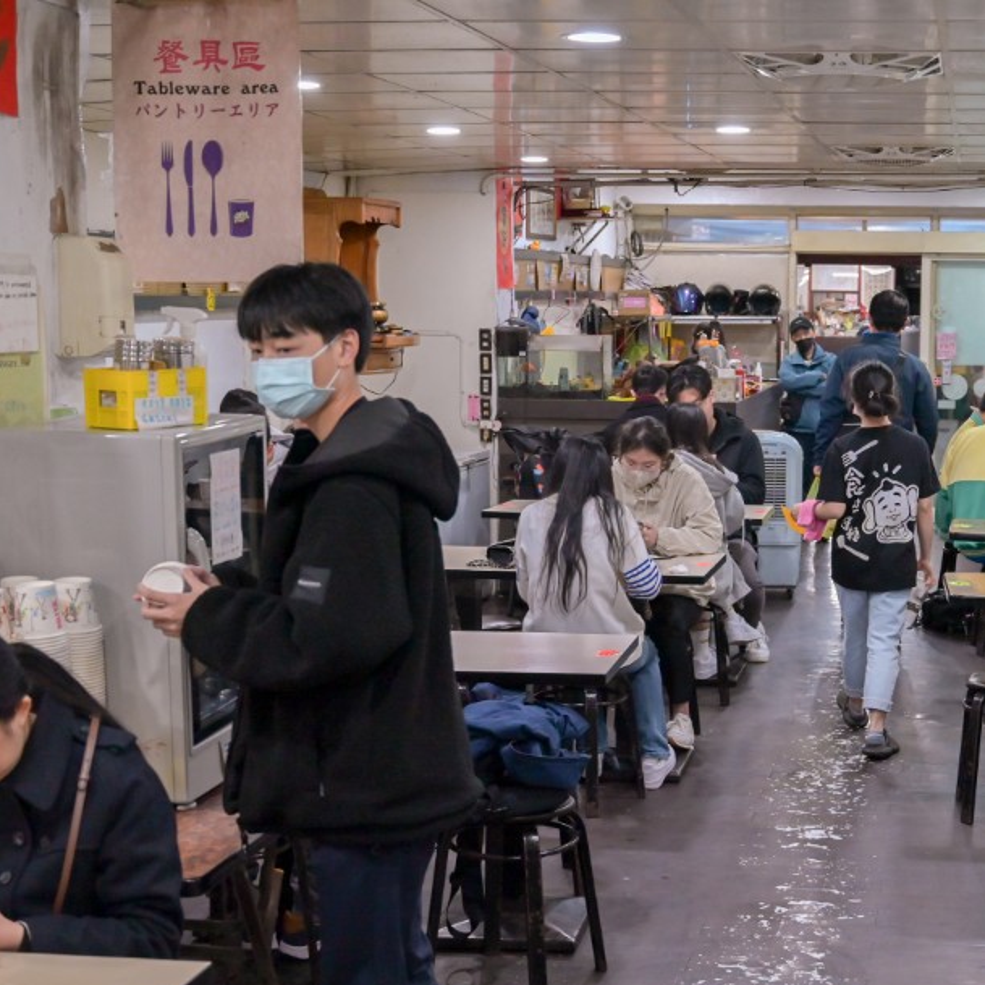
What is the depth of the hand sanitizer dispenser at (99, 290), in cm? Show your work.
Endpoints: (92, 235), (96, 357)
Actual size ≈ 29.2 cm
Apparent size = sqrt((96 - 92)^2 + (357 - 235)^2) = 122 px
Focal length ≈ 1710 px
Distance = focal length * actual size / apparent size = 1710 * 29.2 / 122 = 409.3 cm
